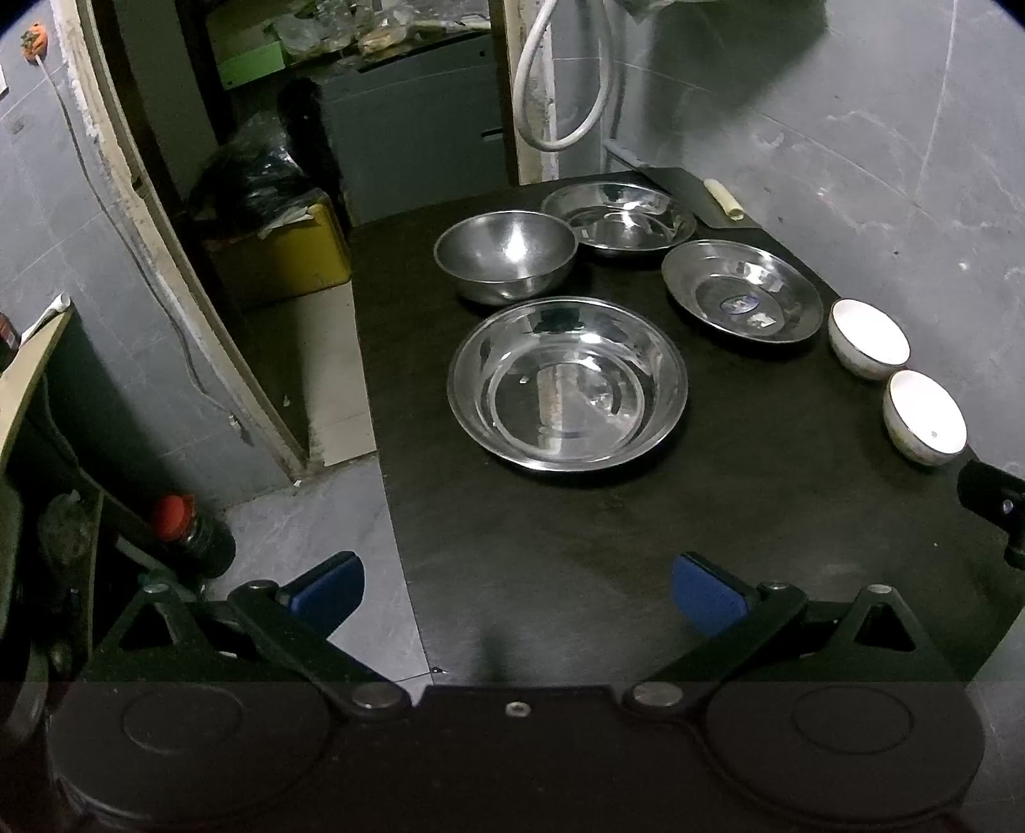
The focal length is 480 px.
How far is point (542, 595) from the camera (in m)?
0.260
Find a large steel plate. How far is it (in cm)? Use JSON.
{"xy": [567, 382], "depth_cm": 34.4}
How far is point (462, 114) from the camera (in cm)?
103.2
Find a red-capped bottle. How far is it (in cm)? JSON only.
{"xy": [186, 532], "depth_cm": 89.9}
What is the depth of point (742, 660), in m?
0.065
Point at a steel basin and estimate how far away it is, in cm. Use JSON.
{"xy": [618, 216], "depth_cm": 50.8}
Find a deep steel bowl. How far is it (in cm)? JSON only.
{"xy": [505, 263], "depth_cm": 44.1}
